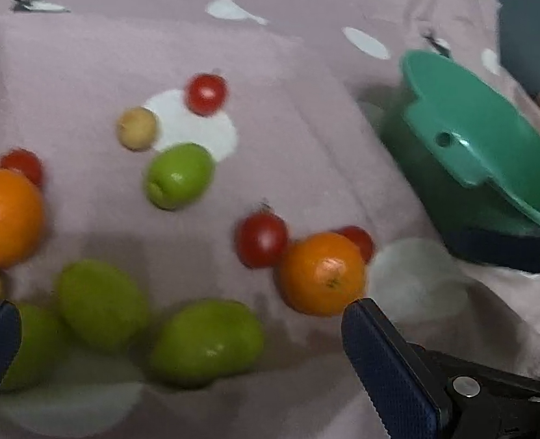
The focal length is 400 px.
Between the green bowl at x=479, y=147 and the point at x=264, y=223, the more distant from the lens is the green bowl at x=479, y=147.
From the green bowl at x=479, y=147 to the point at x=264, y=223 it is 303mm.
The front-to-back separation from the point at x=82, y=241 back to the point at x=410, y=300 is 38mm.
